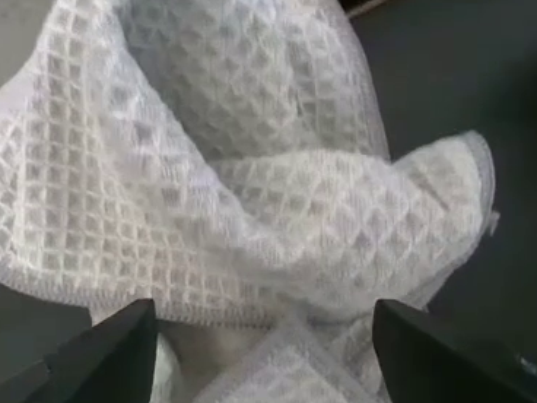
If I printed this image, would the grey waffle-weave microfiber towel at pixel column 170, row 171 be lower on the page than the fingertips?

no

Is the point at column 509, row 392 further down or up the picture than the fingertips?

down

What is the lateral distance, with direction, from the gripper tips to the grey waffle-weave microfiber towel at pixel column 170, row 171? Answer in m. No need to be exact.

0.02 m left

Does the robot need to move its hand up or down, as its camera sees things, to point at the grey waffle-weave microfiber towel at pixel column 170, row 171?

up

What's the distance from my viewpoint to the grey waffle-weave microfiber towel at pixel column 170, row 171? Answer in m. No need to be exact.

0.11 m

